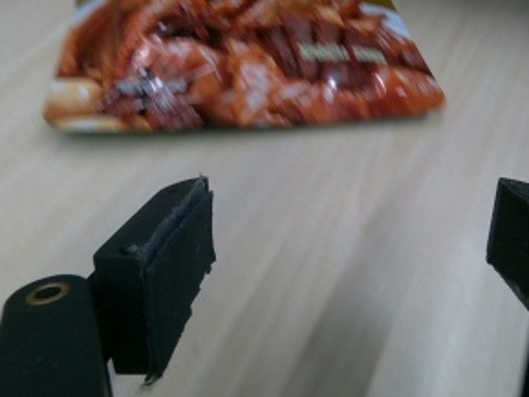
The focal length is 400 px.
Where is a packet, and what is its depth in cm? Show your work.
Location: (215, 42)
Edge pixels: (64, 44), (414, 44)
Apparent size = 414 − 64 = 350 px
True size ≈ 15.8 cm
Depth = focal length × true size / apparent size = 400 × 15.8 / 350 = 18.1 cm
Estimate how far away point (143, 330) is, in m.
0.066
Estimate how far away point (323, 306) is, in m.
0.133
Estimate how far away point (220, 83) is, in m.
0.161
